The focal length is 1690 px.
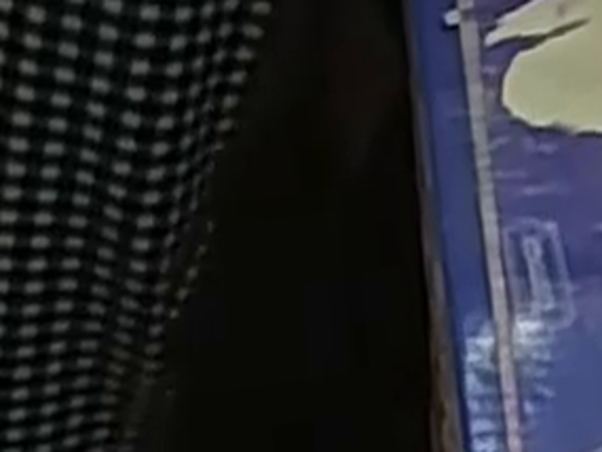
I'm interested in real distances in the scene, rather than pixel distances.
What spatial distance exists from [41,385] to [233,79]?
221 mm

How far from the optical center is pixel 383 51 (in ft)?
3.12

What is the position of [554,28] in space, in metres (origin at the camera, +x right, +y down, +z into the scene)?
(0.086, -0.067, 0.568)

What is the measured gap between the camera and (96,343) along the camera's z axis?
3.225 ft

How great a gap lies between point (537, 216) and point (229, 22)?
1.417ft

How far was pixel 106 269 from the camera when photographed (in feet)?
3.13

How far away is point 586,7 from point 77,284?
46.2 centimetres

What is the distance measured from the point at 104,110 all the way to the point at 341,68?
0.14 m

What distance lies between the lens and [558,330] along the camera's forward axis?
45.2 centimetres

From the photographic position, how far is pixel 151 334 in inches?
38.33

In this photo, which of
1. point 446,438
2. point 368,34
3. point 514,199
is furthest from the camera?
point 368,34

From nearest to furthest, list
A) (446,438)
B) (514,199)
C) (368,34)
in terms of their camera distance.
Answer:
(446,438), (514,199), (368,34)

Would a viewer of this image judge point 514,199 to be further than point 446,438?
Yes

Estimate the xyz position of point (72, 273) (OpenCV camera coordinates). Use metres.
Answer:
(-0.127, 0.026, 0.965)

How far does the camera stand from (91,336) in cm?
98.1

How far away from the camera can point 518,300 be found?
461 millimetres

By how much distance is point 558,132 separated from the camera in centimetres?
52.1

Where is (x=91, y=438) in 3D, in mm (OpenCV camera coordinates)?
(-122, 125, 1020)

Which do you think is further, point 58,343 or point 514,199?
point 58,343

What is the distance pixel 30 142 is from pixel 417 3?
0.39 m

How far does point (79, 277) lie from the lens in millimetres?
965

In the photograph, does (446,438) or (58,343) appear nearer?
(446,438)

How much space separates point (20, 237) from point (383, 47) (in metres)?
0.23
